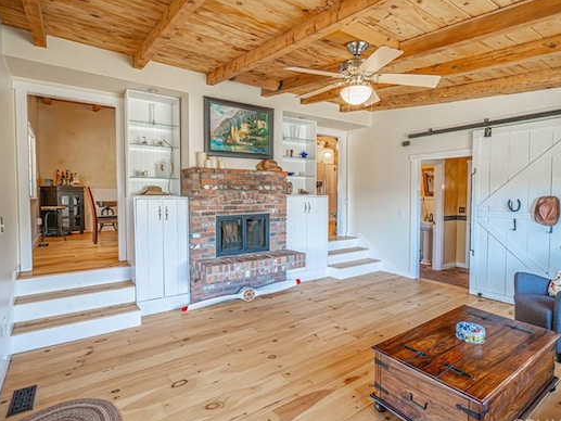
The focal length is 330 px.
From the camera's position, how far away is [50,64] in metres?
3.51

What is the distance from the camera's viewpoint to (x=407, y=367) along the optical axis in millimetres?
2008

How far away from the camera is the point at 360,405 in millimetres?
2375

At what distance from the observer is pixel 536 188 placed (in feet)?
13.7

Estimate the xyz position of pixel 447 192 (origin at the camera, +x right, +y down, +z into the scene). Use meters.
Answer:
(3.40, -0.37, 6.51)

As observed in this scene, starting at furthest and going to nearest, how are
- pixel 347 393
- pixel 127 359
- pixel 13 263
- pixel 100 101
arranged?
pixel 100 101 > pixel 13 263 > pixel 127 359 > pixel 347 393

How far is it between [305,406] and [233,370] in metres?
0.75

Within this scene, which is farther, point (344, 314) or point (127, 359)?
point (344, 314)

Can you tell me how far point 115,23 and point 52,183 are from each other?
5.75m

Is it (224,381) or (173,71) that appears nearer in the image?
(224,381)

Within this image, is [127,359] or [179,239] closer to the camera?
[127,359]

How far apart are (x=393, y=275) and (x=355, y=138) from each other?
281 centimetres

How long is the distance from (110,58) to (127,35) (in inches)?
23.2

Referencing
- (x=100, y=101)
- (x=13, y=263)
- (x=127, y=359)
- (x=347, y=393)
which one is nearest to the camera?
(x=347, y=393)

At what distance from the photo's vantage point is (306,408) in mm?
2355

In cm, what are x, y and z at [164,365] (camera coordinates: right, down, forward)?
(-102, 137, 296)

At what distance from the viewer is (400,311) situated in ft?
13.6

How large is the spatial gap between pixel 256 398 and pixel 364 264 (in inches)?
154

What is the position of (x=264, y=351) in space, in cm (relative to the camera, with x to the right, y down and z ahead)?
(-15, 135, 319)

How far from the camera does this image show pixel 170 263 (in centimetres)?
427

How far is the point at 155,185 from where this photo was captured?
478cm

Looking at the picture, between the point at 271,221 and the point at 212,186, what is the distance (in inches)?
43.1

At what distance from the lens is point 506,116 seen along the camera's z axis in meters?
4.40
